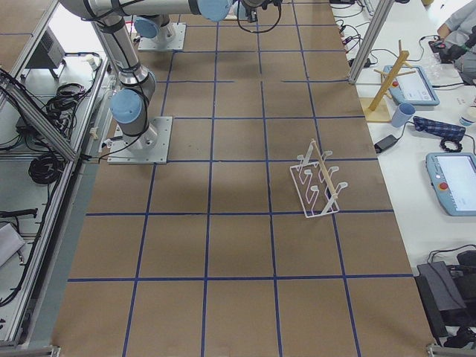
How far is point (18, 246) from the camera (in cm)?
161.2
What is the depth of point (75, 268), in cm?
96.3
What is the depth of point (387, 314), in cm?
88.6
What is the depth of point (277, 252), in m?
0.988
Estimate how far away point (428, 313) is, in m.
0.886
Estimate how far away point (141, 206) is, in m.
1.082
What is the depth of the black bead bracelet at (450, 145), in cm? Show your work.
Physical size ≈ 9.5 cm
Opposite edges: (439, 145), (460, 145)
Apparent size = 460 - 439 = 21 px
Focal length ≈ 270 px
Depth = focal length * physical size / apparent size = 270 * 9.5 / 21 = 122.1 cm
